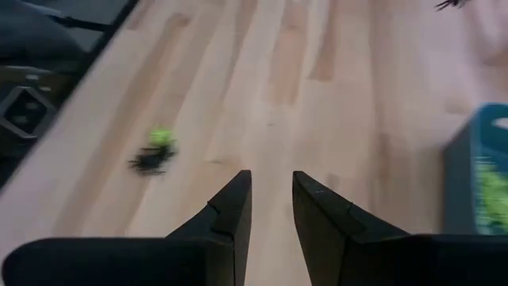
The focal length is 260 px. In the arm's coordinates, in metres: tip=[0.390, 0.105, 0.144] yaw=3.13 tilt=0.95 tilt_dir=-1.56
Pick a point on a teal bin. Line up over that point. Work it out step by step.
Teal bin: at (475, 211)
Spot straight below the gripper: (269, 254)
Gap right in the image ~ 0.157 m
Gap up in the image ~ 0.020 m
Image right, in the arm's axes = (cos(yaw), sin(yaw)) = (cos(3.13), sin(3.13)) = (-1.000, 0.012)
Image up, in the arm's axes = (-sin(yaw), cos(yaw)) = (-0.012, -1.000)
Move = gap right * image right + gap up * image up = 0.157 * (-1.000, 0.012) + 0.020 * (-0.012, -1.000) = (-0.157, -0.018) m
Target = tip + move = (0.390, 0.105) + (-0.157, -0.018) = (0.233, 0.087) m
Length of the move = sqrt((-0.157)**2 + (-0.018)**2) = 0.158 m
Lined up before the move (within 0.02 m)? 0.158 >= 0.02, so no
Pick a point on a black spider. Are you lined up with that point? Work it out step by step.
Black spider: at (148, 161)
Spot straight below the gripper: (269, 254)
Gap right in the image ~ -0.123 m
Gap up in the image ~ 0.090 m
Image right, in the arm's axes = (cos(yaw), sin(yaw)) = (cos(3.13), sin(3.13)) = (-1.000, 0.012)
Image up, in the arm's axes = (-sin(yaw), cos(yaw)) = (-0.012, -1.000)
Move = gap right * image right + gap up * image up = -0.123 * (-1.000, 0.012) + 0.090 * (-0.012, -1.000) = (0.122, -0.091) m
Target = tip + move = (0.390, 0.105) + (0.122, -0.091) = (0.512, 0.014) m
Length of the move = sqrt(0.122**2 + (-0.091)**2) = 0.152 m
Lined up (within 0.02 m)? 0.152 >= 0.02, so no
